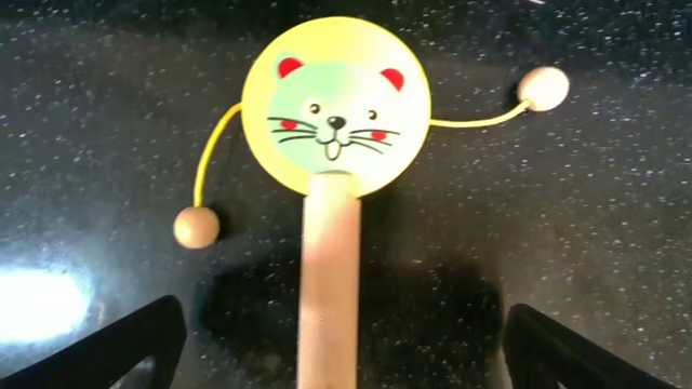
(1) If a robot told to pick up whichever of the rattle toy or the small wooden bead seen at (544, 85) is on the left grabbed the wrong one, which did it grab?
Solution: the small wooden bead
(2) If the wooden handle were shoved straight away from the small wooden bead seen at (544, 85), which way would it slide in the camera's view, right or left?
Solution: left
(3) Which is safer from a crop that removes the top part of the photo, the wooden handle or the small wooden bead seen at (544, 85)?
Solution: the wooden handle
